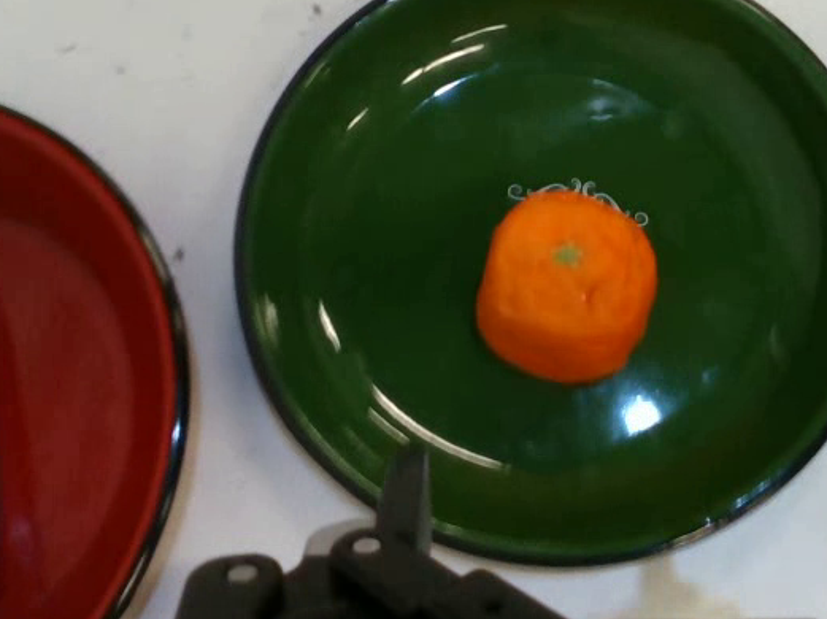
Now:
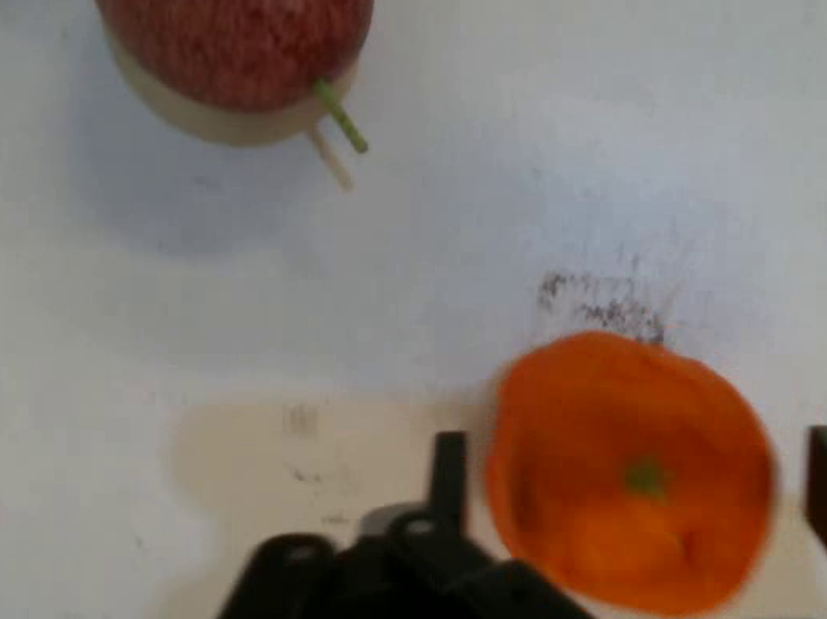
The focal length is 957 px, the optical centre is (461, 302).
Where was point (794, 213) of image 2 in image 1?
out of view
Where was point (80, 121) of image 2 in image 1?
out of view
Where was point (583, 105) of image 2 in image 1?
out of view
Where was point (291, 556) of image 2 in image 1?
on the gripper
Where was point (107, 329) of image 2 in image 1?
out of view
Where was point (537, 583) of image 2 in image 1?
on the gripper
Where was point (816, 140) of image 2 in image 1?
out of view
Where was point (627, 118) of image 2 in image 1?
out of view
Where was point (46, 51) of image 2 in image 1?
out of view
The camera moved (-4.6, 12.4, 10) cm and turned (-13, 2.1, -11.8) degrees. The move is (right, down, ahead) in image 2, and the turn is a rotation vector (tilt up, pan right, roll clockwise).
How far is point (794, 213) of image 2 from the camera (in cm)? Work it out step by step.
Same point in image 1: out of view, so can't triangulate
Depth: about 24.5 cm
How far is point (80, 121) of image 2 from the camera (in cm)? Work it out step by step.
Same point in image 1: out of view, so can't triangulate
Depth: about 24.6 cm
